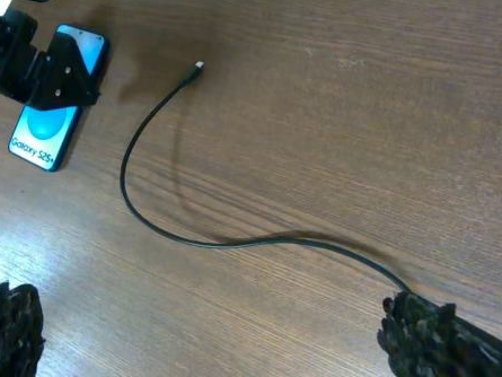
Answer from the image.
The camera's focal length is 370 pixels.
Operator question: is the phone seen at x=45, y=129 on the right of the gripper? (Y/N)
N

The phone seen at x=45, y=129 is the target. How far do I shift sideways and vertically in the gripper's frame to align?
left by 19.2 cm, then down by 5.1 cm

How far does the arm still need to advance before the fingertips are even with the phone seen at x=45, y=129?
approximately 30.9 cm

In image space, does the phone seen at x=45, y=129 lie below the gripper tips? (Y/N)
N

